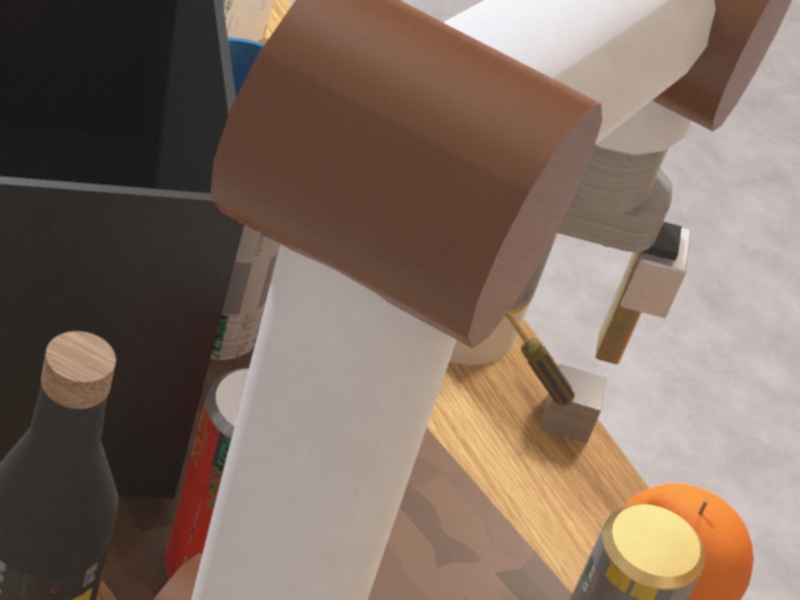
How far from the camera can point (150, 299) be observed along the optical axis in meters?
1.14

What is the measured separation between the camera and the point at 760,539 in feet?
7.45

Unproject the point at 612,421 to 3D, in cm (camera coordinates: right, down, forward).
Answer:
(21.6, 12.4, 234.1)

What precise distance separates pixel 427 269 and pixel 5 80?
0.74m

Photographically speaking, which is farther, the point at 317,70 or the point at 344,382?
the point at 344,382

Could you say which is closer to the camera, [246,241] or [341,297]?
[341,297]

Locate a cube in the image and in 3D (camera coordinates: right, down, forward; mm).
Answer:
(580, 410), at (105, 64, 1341)

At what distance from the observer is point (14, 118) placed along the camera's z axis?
1431mm

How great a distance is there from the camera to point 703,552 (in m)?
1.13

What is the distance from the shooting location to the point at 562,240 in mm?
2525

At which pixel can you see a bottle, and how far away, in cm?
[60,480], 102.1 cm

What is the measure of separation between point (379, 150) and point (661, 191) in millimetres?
423

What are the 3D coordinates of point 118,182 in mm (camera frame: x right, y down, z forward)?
(-174, -73, 1420)

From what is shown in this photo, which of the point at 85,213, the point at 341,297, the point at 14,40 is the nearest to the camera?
the point at 341,297

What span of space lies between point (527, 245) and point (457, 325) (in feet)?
0.13

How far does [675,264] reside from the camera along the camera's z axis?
1.14 meters

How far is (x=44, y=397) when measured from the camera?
3.282ft

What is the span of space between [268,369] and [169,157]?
20.63 inches

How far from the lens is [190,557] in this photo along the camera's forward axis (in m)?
1.18
